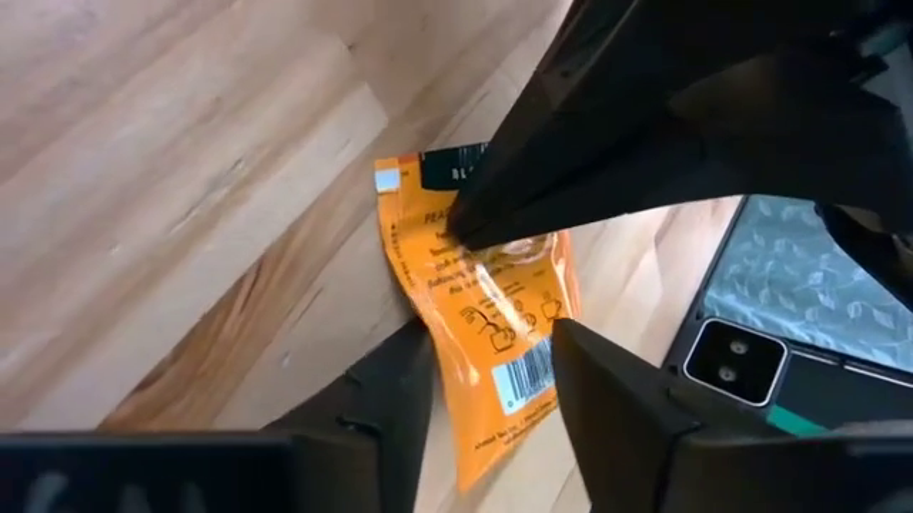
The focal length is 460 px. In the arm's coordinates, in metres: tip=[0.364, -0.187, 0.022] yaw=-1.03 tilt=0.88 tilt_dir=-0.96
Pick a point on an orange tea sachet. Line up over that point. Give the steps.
Orange tea sachet: at (482, 308)
Going straight down, the gripper lands at: (495, 338)
Offset right in the image ≈ 0.000 m
Offset up in the image ≈ 0.007 m
Image right, in the arm's axes = (cos(yaw), sin(yaw)) = (cos(-1.03), sin(-1.03)) = (0.515, -0.857)
Image up, in the arm's axes = (-sin(yaw), cos(yaw)) = (0.857, 0.515)
Move = offset right · image right + offset up · image up = 0.000 · (0.515, -0.857) + 0.007 · (0.857, 0.515) = (0.006, 0.004) m
Target = tip + move = (0.364, -0.187) + (0.006, 0.004) = (0.370, -0.183) m
Length of the move = √(0.006² + 0.004²) = 0.007 m
Lined up before the move (within 0.02 m)? 0.007 < 0.02, so yes
